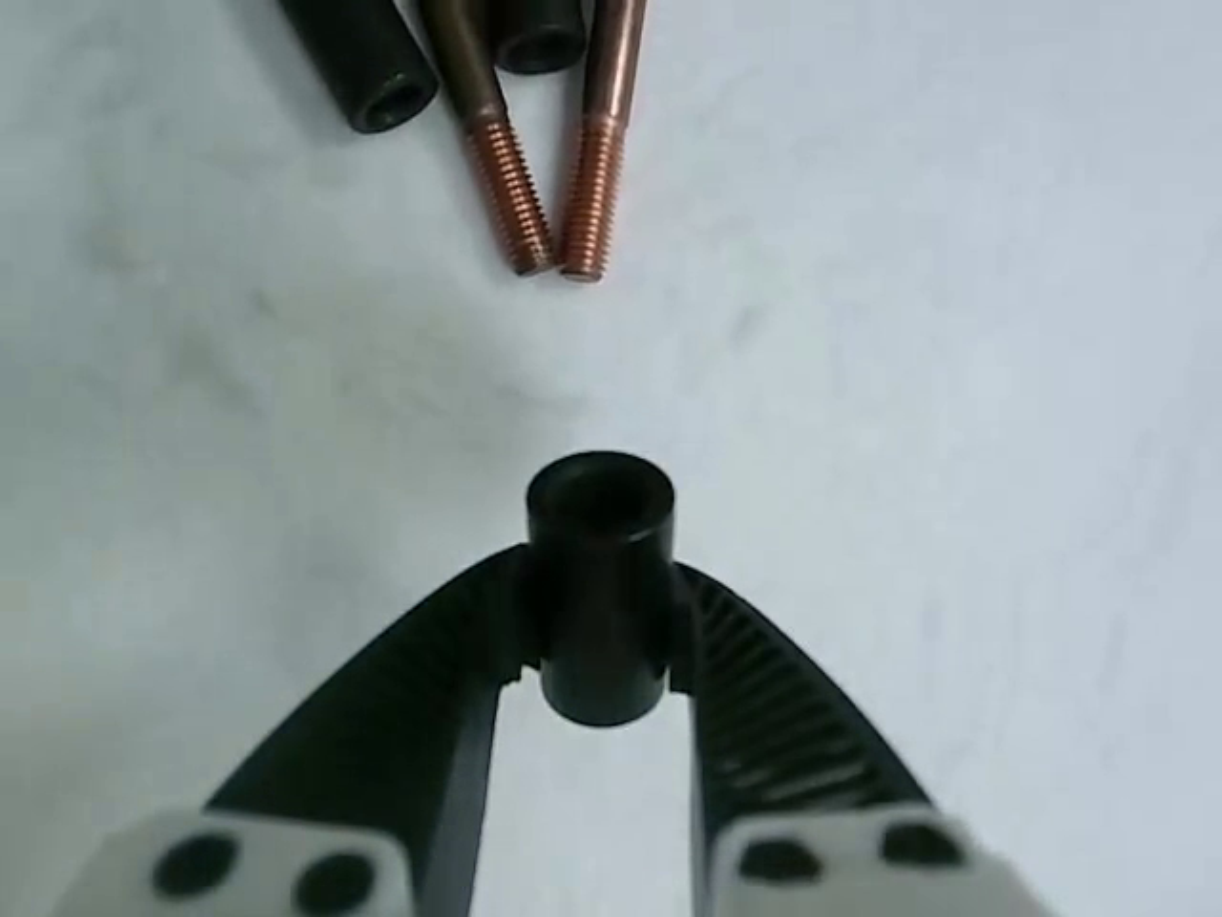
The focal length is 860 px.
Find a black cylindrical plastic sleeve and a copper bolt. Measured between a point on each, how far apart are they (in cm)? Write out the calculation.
Black cylindrical plastic sleeve: pixel (537, 33), depth ~ 15.5 cm
Copper bolt: pixel (464, 62), depth ~ 15.8 cm
Gap across the image ~ 1.4 cm
Depth gap = 15.8 - 15.5 = 0.3 cm
Distance = sqrt(gap across the image**2 + depth gap**2) = sqrt(1.4**2 + 0.3**2) = 1.4 cm
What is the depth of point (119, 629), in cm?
15.3
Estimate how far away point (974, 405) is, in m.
0.179
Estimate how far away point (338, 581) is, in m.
0.158
